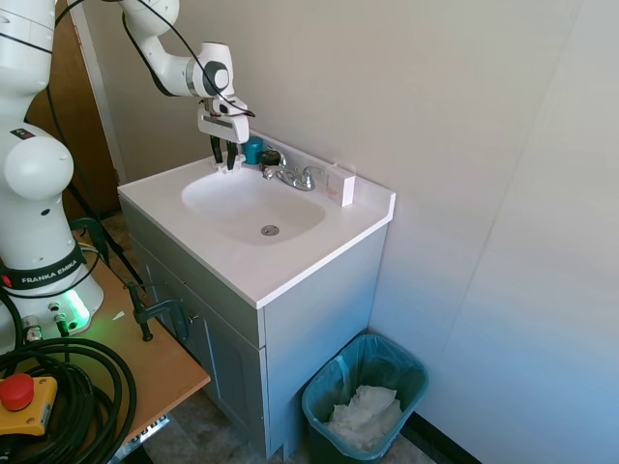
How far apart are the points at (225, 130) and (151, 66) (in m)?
0.25
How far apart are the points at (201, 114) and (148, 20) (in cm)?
40.0
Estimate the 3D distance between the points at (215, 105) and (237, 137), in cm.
10.4
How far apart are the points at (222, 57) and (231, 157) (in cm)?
27.1
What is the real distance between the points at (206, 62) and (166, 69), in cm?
10.3
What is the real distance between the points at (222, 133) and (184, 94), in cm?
15.9
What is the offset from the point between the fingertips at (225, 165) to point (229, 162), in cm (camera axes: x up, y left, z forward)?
0.2, -2.0, -3.9
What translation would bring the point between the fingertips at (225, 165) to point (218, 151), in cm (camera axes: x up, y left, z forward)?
4.4, 2.3, -0.5
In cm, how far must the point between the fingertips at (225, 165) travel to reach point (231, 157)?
5.9
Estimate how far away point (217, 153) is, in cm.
117.0
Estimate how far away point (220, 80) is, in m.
0.96
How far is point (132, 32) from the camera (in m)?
0.81
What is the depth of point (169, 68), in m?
0.94
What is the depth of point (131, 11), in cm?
72.0
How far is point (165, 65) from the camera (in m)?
0.94
